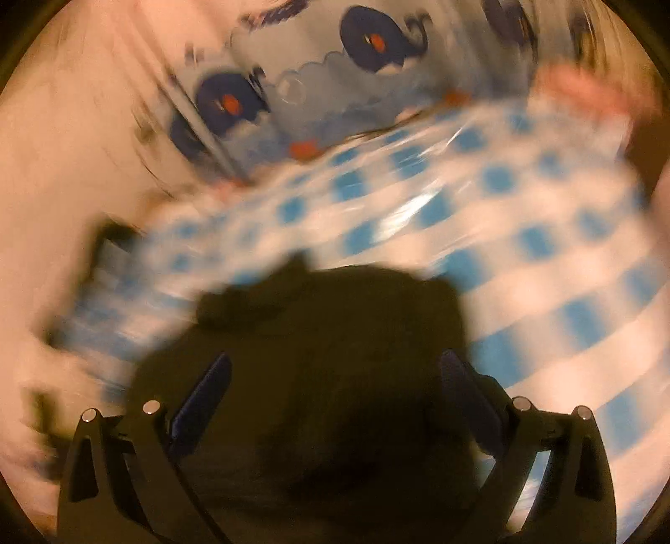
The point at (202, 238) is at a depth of 56.8 cm.
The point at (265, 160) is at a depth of 71.9 cm.
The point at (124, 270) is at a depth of 49.4 cm.
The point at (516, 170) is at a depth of 29.3 cm.
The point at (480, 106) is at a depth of 35.0 cm.
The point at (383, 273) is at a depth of 31.7 cm.
